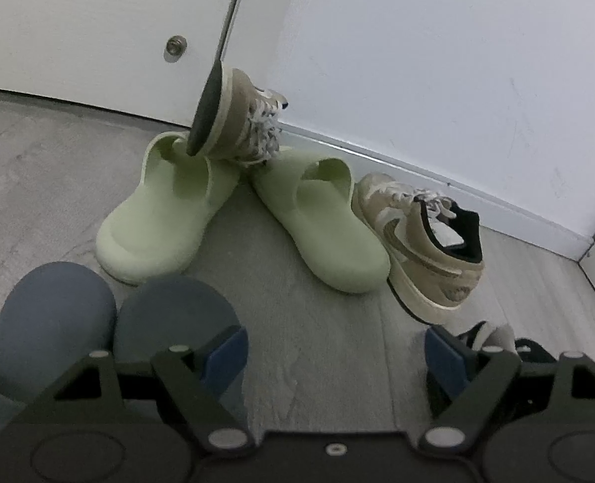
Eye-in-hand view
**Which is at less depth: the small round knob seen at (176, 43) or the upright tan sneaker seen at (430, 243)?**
upright tan sneaker

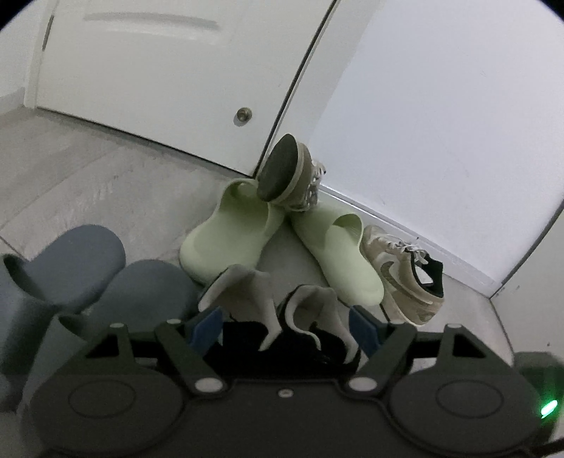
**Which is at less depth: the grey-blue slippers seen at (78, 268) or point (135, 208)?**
grey-blue slippers seen at (78, 268)

